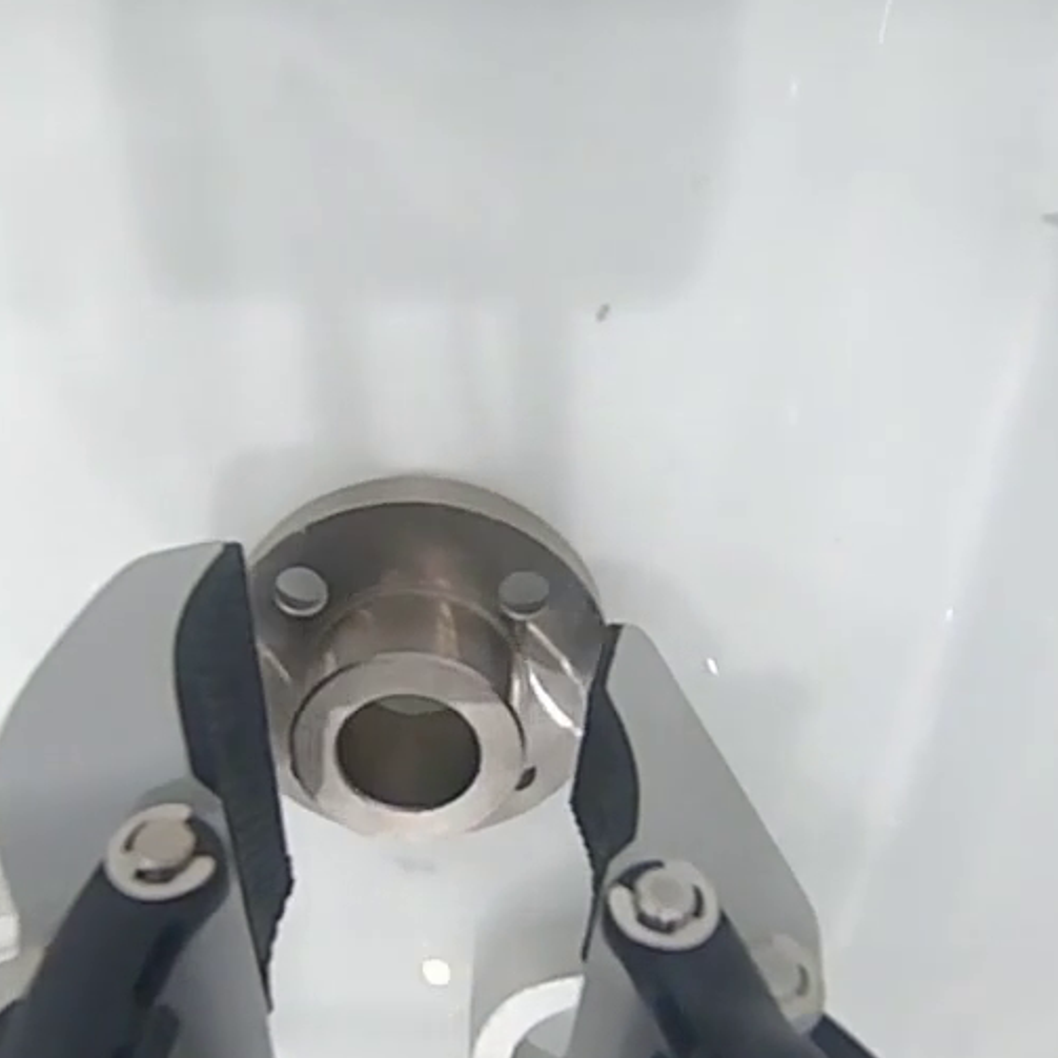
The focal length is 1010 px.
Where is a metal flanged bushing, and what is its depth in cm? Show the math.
Location: (434, 640)
Edges: (406, 478), (462, 829)
Size in the image = sqrt((462 - 406)^2 + (829 - 478)^2) = 355 px
Physical size ≈ 4.7 cm
Distance = focal length * physical size / size in the image = 1010 * 4.7 / 355 = 13.4 cm
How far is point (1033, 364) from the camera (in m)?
0.124
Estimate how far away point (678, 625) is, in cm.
14.6
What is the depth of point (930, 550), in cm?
13.7
